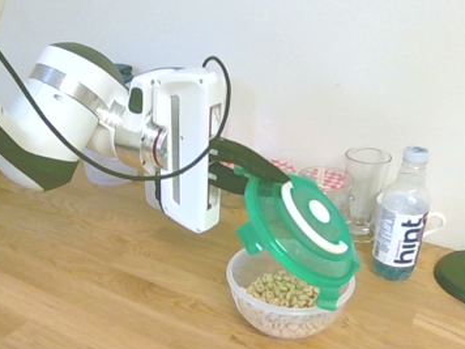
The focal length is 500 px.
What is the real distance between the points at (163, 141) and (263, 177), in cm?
13.7
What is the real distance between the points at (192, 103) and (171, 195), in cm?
13.4
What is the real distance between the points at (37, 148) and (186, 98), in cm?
17.3
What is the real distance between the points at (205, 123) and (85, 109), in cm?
14.1
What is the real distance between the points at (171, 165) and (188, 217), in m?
0.070
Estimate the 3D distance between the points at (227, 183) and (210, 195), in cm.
5.6
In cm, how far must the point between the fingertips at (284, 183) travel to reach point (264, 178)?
2.2
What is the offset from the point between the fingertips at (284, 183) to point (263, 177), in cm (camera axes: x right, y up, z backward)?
-2.3, 0.7, 0.0
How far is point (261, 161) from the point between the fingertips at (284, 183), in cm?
3.6
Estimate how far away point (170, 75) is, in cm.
55.8
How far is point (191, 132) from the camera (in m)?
0.579
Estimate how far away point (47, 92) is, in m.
0.563
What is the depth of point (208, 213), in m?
0.634
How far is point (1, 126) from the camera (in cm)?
49.7
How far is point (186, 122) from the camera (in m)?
0.578
